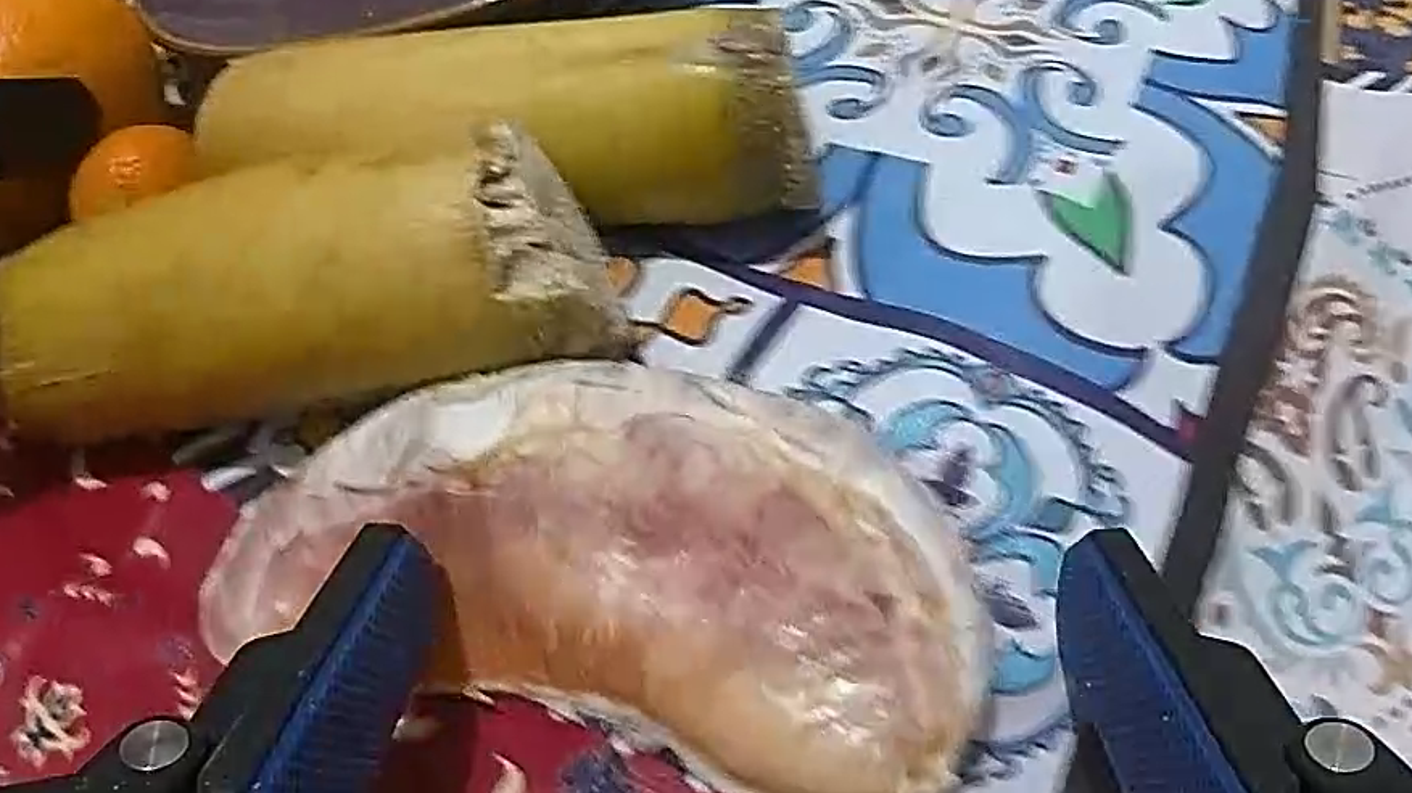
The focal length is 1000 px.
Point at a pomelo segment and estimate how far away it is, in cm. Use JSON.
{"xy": [643, 567], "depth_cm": 11.0}
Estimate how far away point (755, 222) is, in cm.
15.8
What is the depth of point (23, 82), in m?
0.148
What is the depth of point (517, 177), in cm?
12.7
